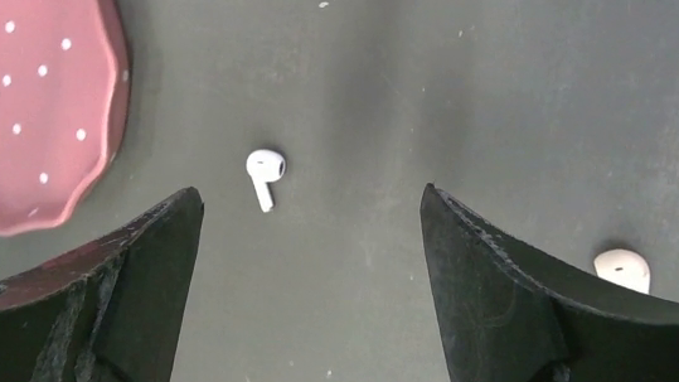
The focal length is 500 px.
How far apart sideways are the gripper tips and the white earbud at (619, 266), and in what direction? Answer in centimeters.

right: 11.7

